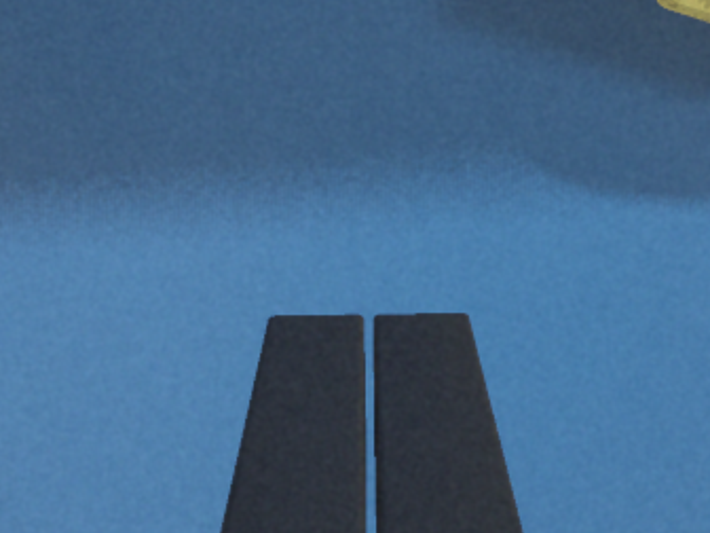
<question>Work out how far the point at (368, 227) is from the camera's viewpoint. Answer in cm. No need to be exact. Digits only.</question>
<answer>20</answer>
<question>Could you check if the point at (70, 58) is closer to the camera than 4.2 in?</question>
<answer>no</answer>
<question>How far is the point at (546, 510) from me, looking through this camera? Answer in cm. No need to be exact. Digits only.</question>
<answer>27</answer>
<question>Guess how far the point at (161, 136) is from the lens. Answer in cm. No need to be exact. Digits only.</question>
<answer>19</answer>
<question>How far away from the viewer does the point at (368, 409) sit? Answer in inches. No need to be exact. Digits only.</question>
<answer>9</answer>
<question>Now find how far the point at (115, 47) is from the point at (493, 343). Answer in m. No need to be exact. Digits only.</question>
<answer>0.12</answer>
